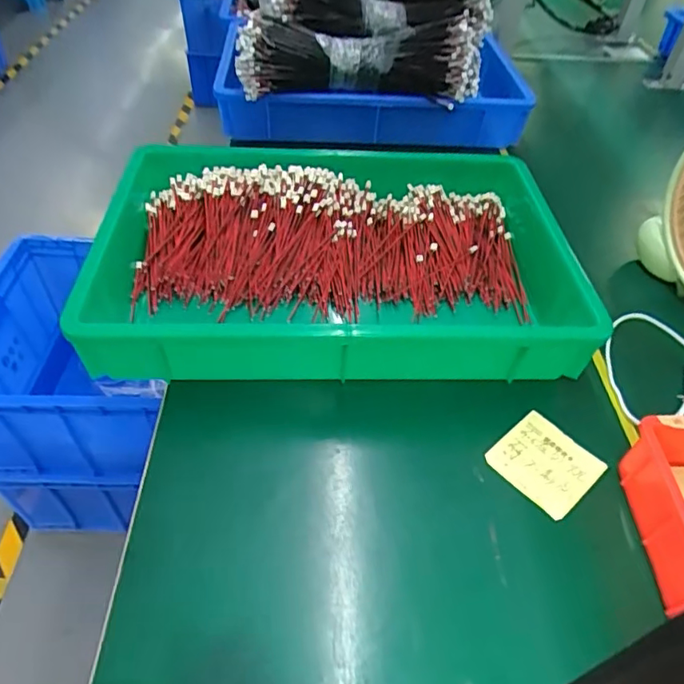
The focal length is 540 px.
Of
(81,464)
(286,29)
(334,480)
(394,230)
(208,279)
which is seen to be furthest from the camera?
(81,464)

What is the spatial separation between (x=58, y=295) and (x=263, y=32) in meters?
0.712

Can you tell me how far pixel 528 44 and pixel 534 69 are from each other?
0.166ft

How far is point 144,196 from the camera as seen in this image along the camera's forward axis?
0.603 meters

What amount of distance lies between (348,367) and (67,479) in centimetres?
75.4

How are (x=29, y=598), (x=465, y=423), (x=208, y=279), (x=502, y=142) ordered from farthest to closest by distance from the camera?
(x=29, y=598) → (x=502, y=142) → (x=208, y=279) → (x=465, y=423)

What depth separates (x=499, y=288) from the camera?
58.6 cm

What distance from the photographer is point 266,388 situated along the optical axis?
49.0 cm

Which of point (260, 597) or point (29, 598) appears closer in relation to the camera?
point (260, 597)

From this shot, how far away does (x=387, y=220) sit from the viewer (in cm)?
64.7

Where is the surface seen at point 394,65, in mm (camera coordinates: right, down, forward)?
(69, -366, 716)

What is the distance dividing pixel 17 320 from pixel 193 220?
67.8 cm

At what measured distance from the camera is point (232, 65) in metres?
0.709

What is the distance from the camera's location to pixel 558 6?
3.863 ft

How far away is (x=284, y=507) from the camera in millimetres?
404

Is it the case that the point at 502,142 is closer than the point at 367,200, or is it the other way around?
the point at 367,200

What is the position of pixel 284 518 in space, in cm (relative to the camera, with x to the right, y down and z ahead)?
(-4.3, 12.9, 39.7)

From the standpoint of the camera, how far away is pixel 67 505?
3.540ft

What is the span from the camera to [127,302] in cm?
54.1

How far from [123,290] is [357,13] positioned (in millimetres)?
510

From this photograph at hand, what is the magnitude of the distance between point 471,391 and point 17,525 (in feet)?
3.511

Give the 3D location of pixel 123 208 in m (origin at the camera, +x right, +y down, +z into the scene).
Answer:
(-0.245, -0.150, 0.606)
